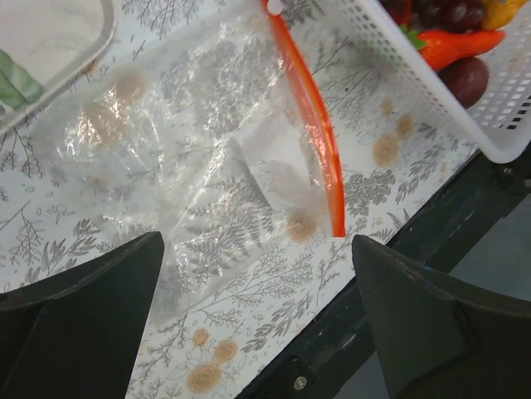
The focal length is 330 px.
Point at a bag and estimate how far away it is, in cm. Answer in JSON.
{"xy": [202, 143], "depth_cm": 32.8}
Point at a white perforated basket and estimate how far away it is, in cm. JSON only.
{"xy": [496, 122], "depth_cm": 38.4}
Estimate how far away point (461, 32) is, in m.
0.347
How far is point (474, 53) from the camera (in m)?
0.364
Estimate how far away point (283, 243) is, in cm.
38.6
